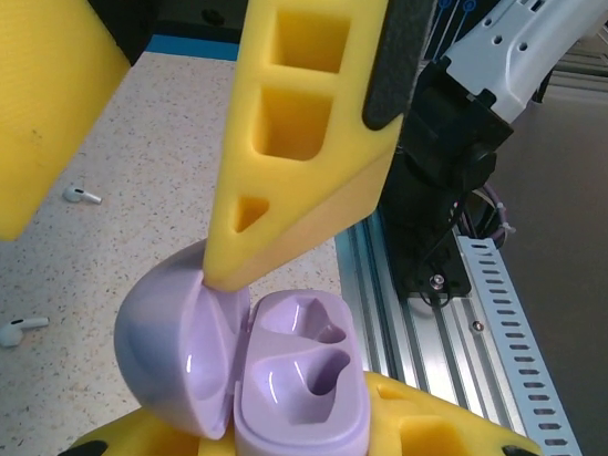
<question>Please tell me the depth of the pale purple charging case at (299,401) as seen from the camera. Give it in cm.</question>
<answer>About 6.8 cm.</answer>
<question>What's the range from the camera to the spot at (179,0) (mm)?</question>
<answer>That's 117 mm.</answer>
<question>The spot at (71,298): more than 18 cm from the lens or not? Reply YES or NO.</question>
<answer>YES.</answer>
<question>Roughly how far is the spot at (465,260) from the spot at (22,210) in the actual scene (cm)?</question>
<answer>Straight line: 40.2 cm.</answer>
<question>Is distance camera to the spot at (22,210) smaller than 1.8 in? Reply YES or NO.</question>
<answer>NO.</answer>
